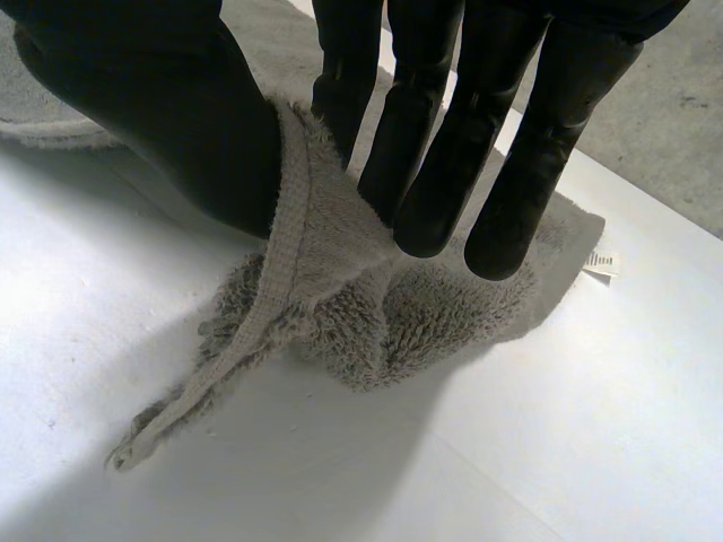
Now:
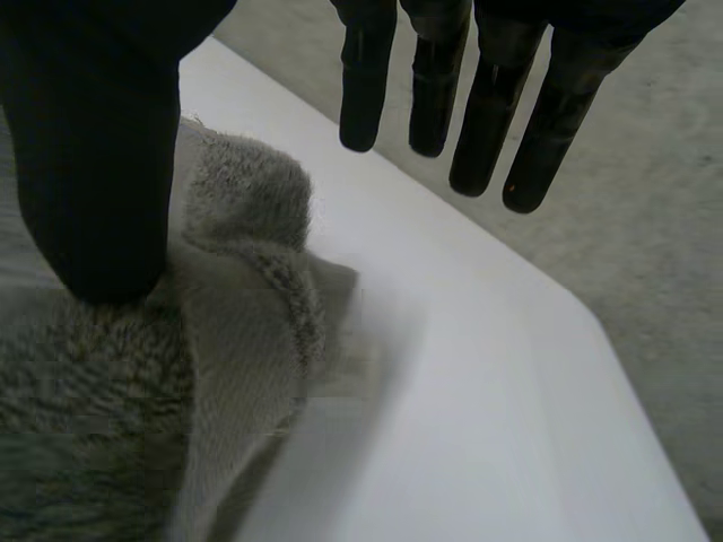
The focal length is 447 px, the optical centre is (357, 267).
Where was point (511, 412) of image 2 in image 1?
[720, 384]
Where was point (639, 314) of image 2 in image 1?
out of view
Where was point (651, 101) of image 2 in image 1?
out of view
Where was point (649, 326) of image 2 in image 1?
out of view
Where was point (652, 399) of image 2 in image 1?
out of view
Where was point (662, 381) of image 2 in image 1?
out of view
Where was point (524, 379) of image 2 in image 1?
out of view
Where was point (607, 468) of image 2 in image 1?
out of view
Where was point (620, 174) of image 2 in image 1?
out of view
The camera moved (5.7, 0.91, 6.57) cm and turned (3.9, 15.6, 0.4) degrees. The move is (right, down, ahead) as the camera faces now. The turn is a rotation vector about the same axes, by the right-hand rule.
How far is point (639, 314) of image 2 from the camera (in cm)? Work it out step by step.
In image 1: out of view, so can't triangulate
Depth ≈ 57.3 cm
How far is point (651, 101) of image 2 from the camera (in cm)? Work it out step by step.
In image 1: out of view, so can't triangulate
Depth ≈ 48.8 cm
